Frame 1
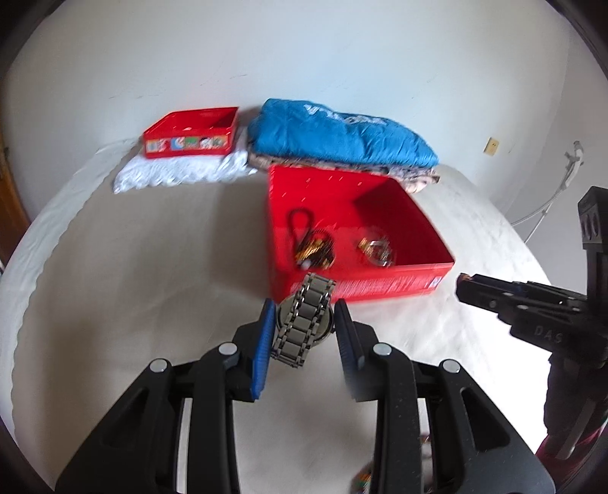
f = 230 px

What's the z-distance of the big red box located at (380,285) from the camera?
about 10.6 inches

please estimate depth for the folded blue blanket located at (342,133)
about 18.7 inches

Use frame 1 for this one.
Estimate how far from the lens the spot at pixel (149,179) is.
about 15.5 inches

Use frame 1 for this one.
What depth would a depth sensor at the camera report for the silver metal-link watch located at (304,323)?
about 4.3 inches

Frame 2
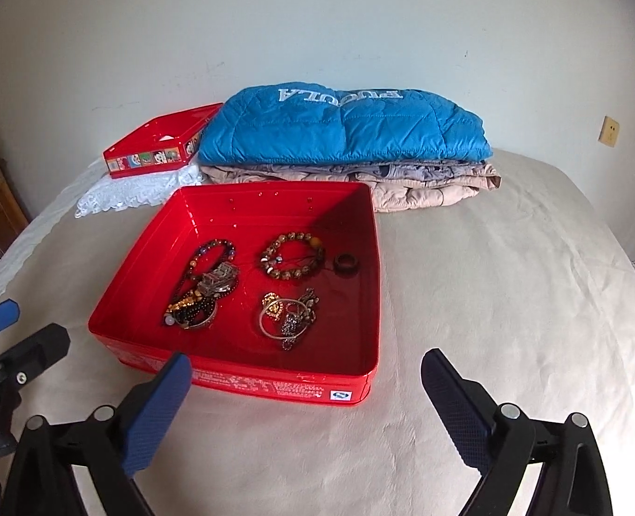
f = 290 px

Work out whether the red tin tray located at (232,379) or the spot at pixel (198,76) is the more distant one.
the spot at pixel (198,76)

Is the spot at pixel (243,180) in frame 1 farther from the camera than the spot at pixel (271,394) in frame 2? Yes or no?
yes

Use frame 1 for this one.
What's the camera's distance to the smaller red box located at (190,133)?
about 16.9 inches

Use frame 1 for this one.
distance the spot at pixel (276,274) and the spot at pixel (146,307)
about 6.7 inches

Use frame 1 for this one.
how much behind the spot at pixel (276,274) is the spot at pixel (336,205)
about 7.9 inches

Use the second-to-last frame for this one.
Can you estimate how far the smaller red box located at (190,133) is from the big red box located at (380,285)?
about 19.2 inches

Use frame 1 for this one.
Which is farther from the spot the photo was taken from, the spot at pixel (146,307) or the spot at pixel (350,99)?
the spot at pixel (350,99)

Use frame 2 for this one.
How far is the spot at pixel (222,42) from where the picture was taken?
about 19.9 inches

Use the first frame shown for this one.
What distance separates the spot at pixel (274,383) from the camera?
about 8.1 inches

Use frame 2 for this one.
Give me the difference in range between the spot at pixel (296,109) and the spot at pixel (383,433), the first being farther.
about 8.8 inches

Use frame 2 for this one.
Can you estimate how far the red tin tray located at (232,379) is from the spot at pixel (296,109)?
about 15.7 inches

